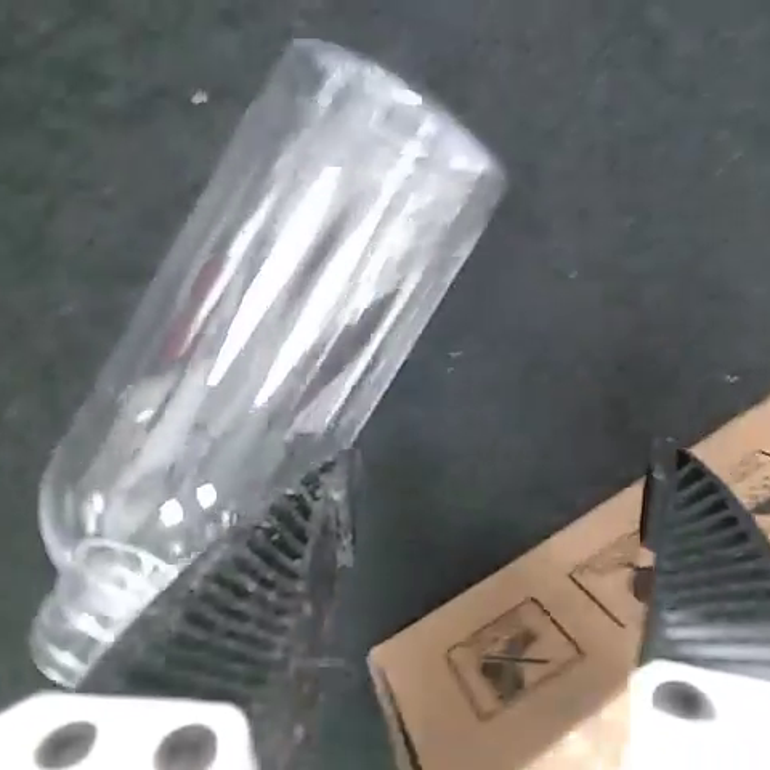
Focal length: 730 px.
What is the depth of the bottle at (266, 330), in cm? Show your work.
True size ≈ 13.4 cm
Endpoints: (52, 679), (414, 90)
Apparent size = √((414 − 52)² + (679 − 90)²) = 691 px
Depth = focal length × true size / apparent size = 730 × 13.4 / 691 = 14.2 cm
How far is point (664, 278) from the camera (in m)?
0.161
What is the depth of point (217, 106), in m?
0.130
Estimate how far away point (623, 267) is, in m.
0.158
